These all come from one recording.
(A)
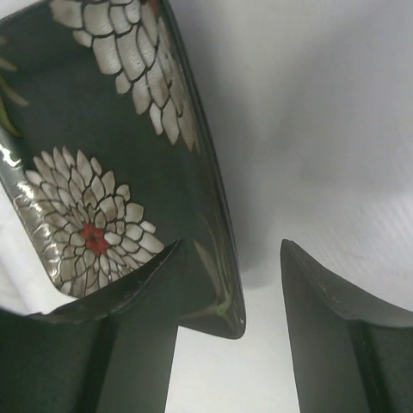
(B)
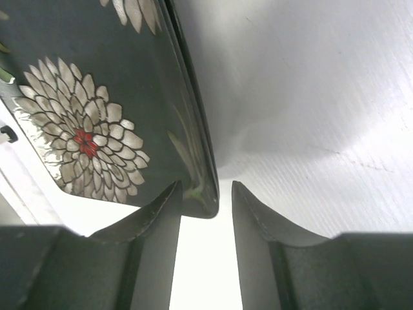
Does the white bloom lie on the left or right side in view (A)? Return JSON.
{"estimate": "left"}
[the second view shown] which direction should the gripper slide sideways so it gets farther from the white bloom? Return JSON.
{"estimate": "right"}
